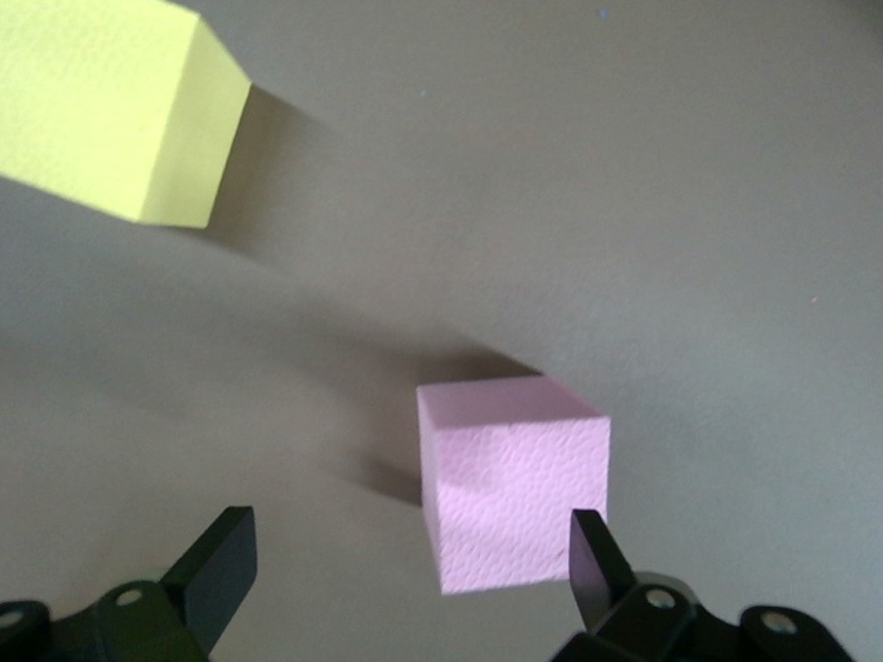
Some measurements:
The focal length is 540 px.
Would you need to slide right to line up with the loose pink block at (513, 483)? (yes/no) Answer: yes
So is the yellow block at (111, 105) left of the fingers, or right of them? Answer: left
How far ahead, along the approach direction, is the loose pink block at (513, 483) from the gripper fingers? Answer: 0.016 m
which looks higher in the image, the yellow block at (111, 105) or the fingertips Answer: the yellow block at (111, 105)
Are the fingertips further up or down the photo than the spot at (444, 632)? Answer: up
